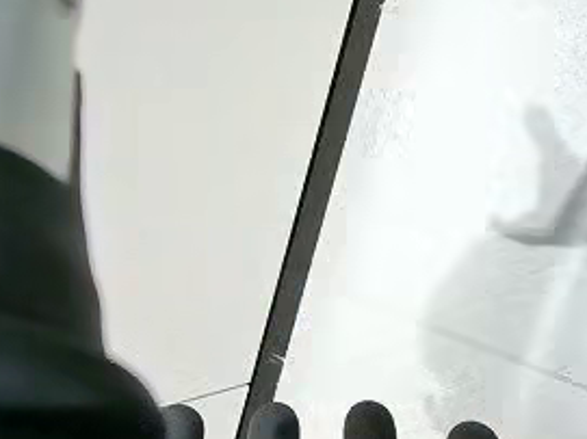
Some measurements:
> Looking at this photo, is the surface at <185, 184> farther from the camera than the surface at <445, 113>? Return a boolean.
False
> The surface at <492, 314> and the surface at <115, 264>: which is further from the camera?
The surface at <492, 314>.
> the depth at the surface at <219, 420>?
Roughly 62.2 centimeters.
> which is deeper the surface at <475, 256> or the surface at <226, 24>
The surface at <475, 256>.
